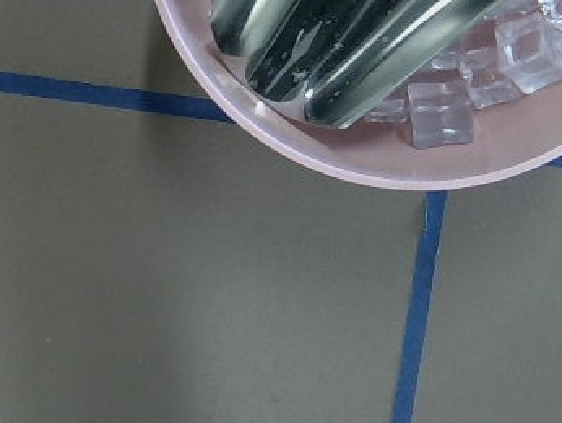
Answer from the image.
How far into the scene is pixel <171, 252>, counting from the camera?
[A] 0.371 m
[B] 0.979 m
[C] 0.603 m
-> A
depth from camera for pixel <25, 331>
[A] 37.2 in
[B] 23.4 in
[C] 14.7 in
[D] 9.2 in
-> C
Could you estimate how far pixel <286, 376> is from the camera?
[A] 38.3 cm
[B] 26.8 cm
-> A
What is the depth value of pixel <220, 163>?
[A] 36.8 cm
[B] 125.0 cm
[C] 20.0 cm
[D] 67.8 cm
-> A
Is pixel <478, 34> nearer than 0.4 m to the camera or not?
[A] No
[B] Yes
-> B
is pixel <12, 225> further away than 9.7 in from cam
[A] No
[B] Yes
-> B
